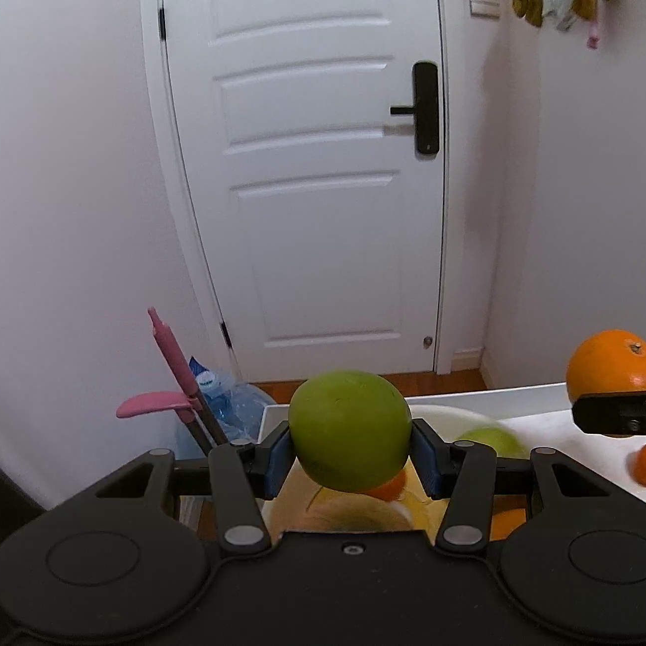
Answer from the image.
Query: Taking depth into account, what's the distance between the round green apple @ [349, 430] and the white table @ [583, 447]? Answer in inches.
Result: 9.7 in
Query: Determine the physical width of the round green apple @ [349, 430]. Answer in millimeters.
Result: 45 mm
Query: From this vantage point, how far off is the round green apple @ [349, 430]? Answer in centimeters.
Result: 12.6 cm
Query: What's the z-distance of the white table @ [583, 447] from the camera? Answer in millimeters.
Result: 263 mm
